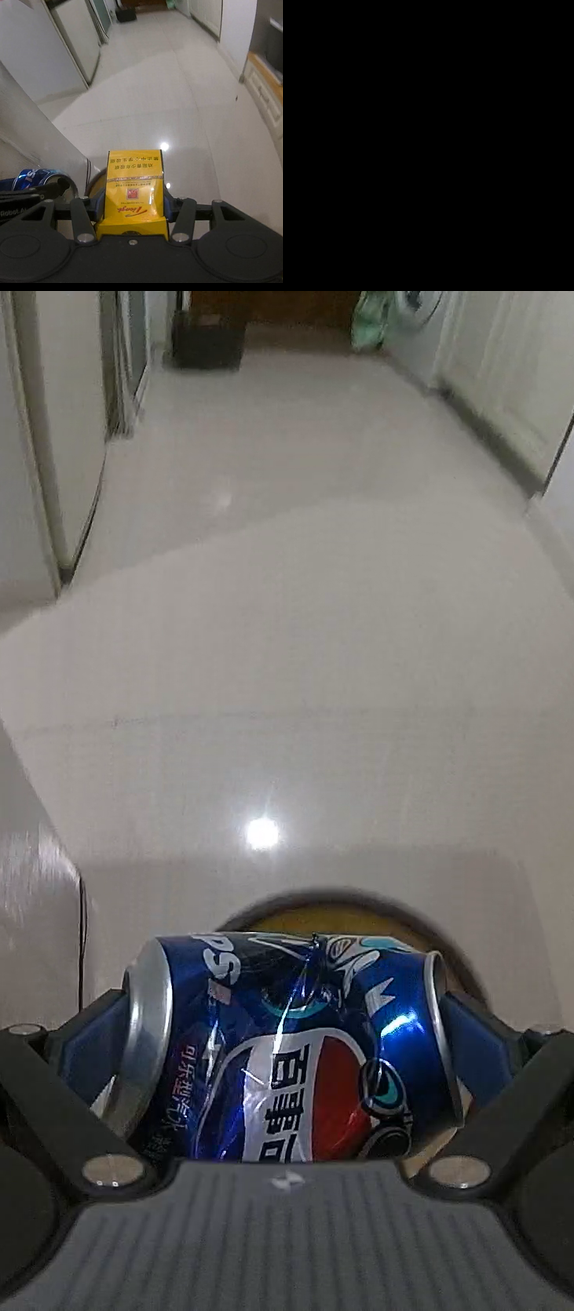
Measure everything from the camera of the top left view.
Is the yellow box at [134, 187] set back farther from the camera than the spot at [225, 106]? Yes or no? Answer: no
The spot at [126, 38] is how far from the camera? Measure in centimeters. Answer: ~141.6 cm
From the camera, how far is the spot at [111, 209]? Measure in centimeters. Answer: ~10.9 cm
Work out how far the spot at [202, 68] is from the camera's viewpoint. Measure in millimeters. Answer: ~1005 mm
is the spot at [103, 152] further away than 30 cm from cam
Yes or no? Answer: yes
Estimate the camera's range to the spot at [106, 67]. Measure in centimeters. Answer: ~116.0 cm
